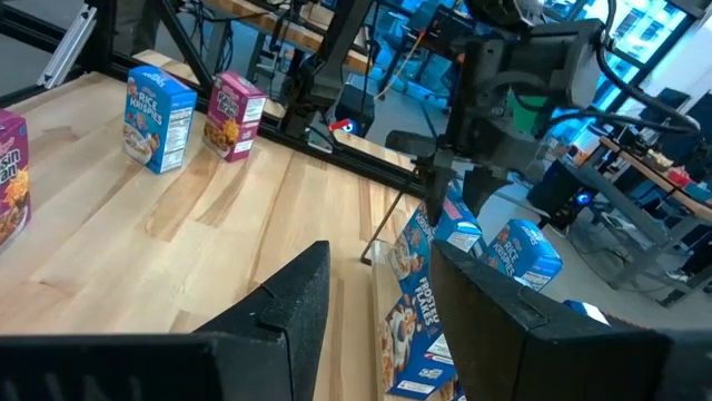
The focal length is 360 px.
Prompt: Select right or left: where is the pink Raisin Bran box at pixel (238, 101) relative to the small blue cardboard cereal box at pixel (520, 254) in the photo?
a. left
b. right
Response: a.

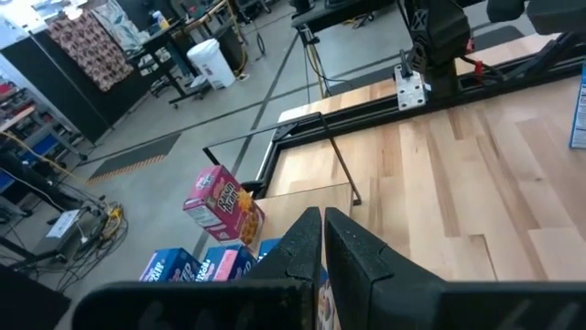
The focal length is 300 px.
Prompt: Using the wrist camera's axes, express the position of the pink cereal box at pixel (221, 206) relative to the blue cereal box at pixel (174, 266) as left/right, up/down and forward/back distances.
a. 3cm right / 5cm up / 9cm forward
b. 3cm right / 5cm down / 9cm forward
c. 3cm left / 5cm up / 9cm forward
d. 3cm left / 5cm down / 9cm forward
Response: a.

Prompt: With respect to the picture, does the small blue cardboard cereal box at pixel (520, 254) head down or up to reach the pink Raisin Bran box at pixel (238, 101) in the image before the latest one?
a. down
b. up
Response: b.

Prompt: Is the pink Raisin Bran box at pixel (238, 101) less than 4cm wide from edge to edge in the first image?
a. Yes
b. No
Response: b.

